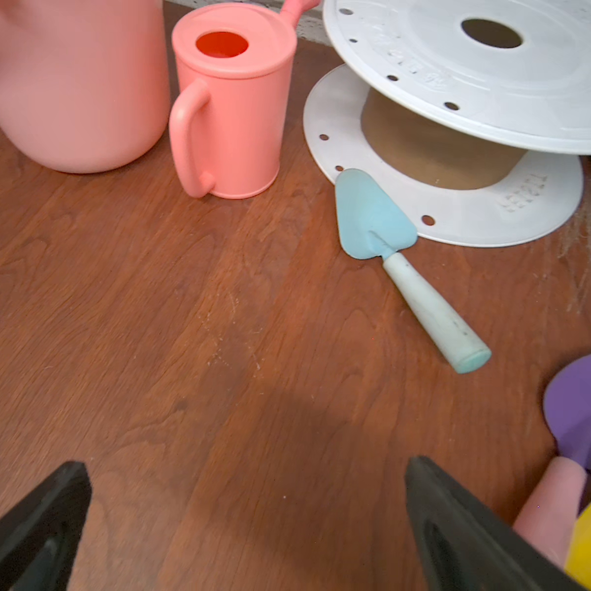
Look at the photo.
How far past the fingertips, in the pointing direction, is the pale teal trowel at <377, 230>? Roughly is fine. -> It's 23 centimeters.
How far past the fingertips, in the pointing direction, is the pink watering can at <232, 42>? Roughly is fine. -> It's 25 centimeters.
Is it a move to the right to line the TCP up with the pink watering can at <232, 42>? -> nope
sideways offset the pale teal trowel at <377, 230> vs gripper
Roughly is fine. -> Roughly 11 centimeters right for the pale teal trowel at <377, 230>.
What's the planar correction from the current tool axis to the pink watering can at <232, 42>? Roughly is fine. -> To center the pink watering can at <232, 42> on the tool axis, the gripper moves 2 centimeters left and 13 centimeters up.
